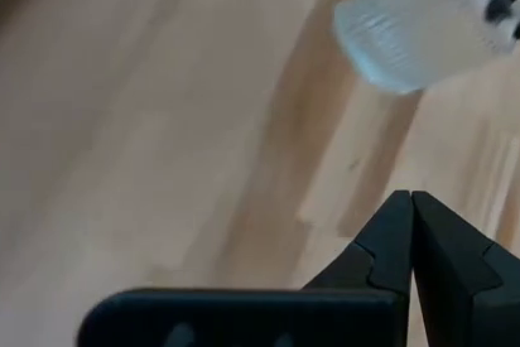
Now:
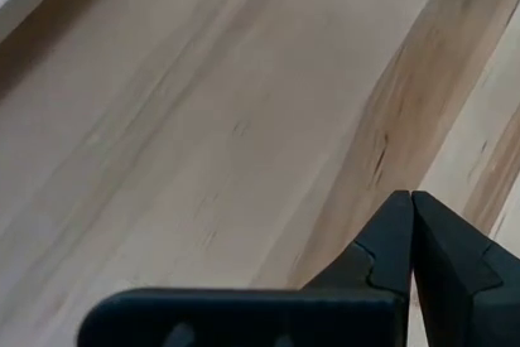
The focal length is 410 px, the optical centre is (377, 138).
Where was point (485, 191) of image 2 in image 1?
[385, 139]
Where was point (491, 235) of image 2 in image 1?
[393, 173]
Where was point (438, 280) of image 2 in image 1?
on the gripper
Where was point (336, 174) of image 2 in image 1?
[260, 137]
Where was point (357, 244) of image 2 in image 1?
on the gripper
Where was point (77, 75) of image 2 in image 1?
[17, 73]
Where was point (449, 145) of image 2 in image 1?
[352, 105]
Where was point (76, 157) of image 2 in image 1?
[27, 143]
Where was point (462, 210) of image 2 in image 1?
[368, 156]
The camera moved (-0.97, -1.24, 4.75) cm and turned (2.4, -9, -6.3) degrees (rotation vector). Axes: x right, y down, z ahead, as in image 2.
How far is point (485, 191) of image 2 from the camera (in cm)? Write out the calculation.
In image 1: (385, 139)
Lens distortion: small
Corrected for the turn = (385, 139) rotated by (-2.4, 9, 6.3) degrees = (449, 161)
Shift in x = 449 - 485 = -36 px
Pixels from centre = 449 - 377 = 72 px
Depth = (focal length * move right - pixels from centre * move ahead) / shift = (410 * (-0.97) - 72 * 4.75) / (-36) = (-397.7 - 342) / (-36) = -739.7 / (-36) = 20.5 cm
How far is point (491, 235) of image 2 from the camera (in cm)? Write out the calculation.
In image 1: (393, 173)
Lens distortion: small
Corrected for the turn = (393, 173) rotated by (-2.4, 9, 6.3) degrees = (454, 196)
Shift in y = 196 - 235 = -39 px
Pixels from centre = 196 - 138 = 58 px
Depth = (focal length * move down - pixels from centre * move ahead) / shift = (410 * (-1.24) - 58 * 4.75) / (-39) = (-508.4 - 275.5) / (-39) = -783.9 / (-39) = 20.1 cm
